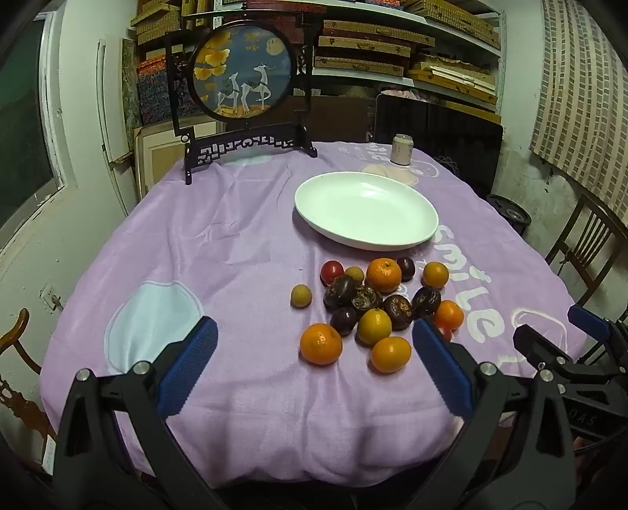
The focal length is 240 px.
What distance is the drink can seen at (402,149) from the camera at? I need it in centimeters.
64.8cm.
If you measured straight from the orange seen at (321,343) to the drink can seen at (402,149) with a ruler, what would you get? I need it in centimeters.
It's about 64.3cm.
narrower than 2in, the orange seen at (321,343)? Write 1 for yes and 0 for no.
1
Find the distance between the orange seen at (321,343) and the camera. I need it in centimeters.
Approximately 20.2cm.
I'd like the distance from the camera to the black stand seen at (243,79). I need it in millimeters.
Roughly 505mm from the viewpoint.
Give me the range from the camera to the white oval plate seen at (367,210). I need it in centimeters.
It's roughly 43.8cm from the lens.
